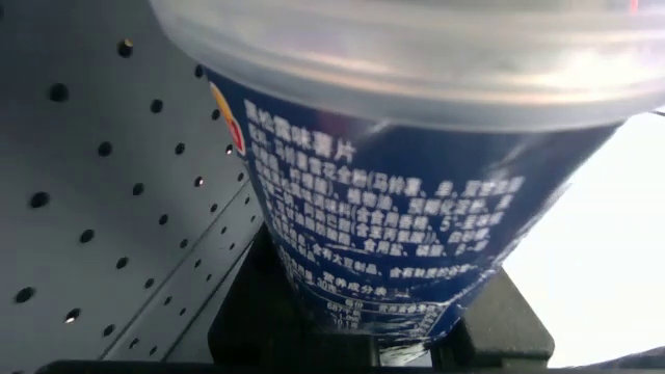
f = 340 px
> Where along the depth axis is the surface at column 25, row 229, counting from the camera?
Roughly 10.3 centimeters.
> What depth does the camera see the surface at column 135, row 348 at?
Roughly 17.5 centimeters.
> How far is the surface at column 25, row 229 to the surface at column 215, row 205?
Roughly 9.3 centimeters.
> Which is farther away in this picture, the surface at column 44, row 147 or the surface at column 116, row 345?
The surface at column 116, row 345.
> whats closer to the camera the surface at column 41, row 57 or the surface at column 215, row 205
The surface at column 41, row 57.
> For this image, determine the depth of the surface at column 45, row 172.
Roughly 10.1 centimeters.
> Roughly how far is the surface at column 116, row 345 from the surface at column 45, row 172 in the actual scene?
Roughly 10.0 centimeters.
